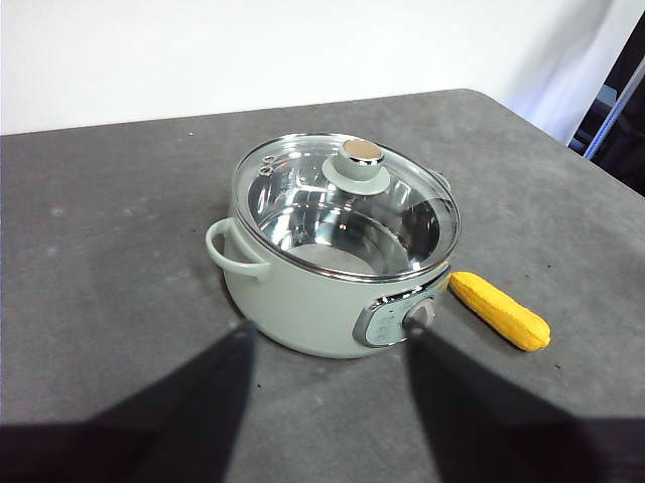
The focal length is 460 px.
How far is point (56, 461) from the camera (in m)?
0.052
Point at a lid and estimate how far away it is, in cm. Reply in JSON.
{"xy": [366, 226], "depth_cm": 58.3}
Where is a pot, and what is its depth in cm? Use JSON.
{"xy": [339, 231], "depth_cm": 59.4}
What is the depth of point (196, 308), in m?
0.504
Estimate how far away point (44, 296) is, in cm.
47.8
